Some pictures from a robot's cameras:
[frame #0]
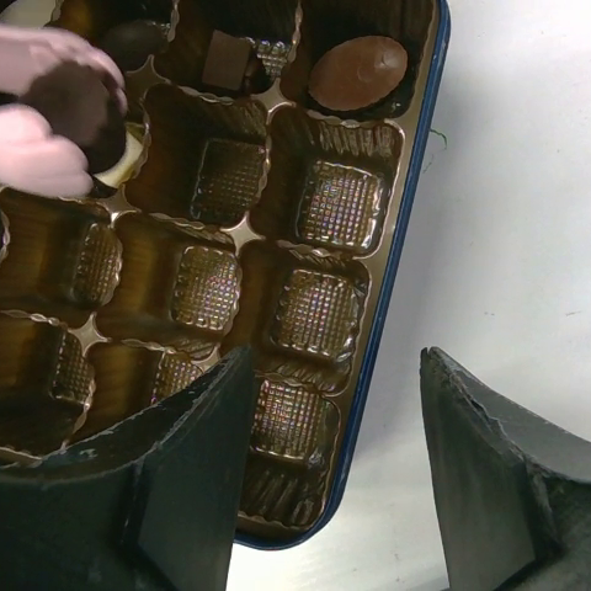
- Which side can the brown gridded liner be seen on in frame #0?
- left
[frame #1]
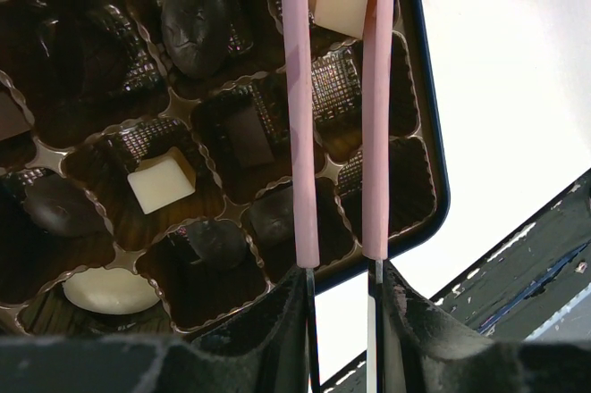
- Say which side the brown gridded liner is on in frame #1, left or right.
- left
